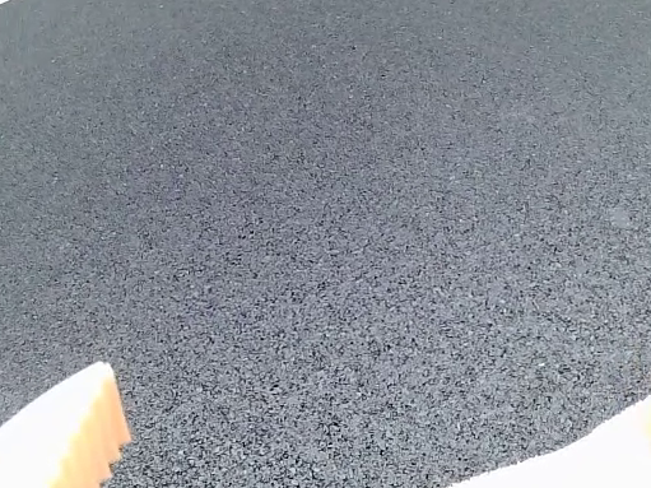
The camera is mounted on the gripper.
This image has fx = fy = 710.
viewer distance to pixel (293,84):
43 cm
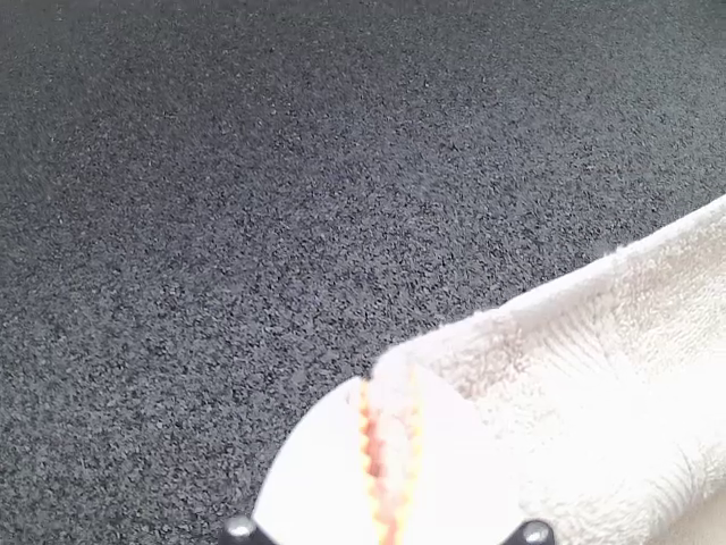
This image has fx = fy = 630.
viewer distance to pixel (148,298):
23 cm
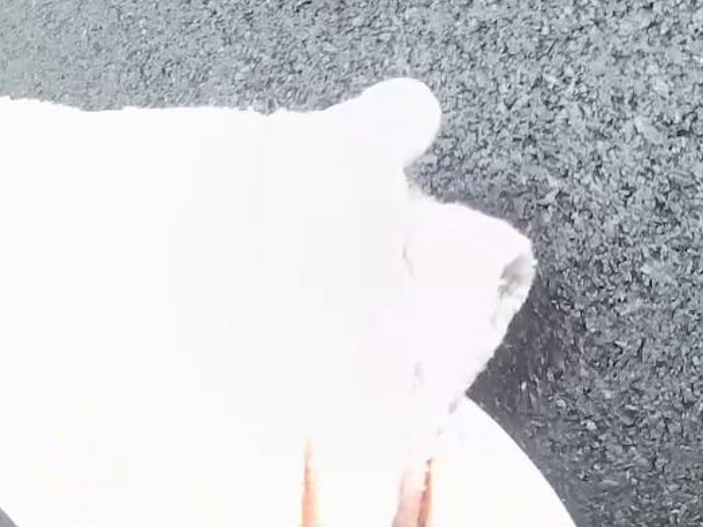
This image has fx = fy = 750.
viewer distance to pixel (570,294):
10 cm
